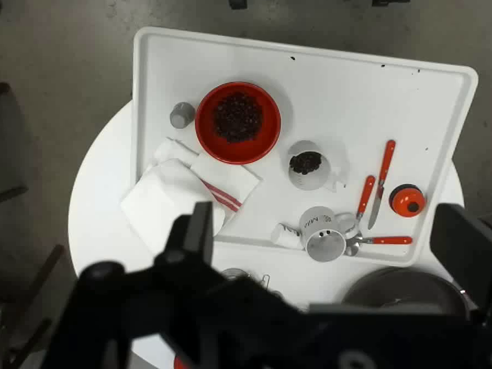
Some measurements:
- How far does the camera sit from the white tray? Measure in cm.
- 75.8 cm
- How far does the camera sit from the white cup? Measure in cm.
- 89.8 cm
- How far does the camera sit from the grey mug? Measure in cm.
- 86.7 cm
- How far does the camera sit from the red bowl? Measure in cm.
- 82.5 cm
- How far does the camera sit from the orange timer? Measure in cm.
- 80.8 cm
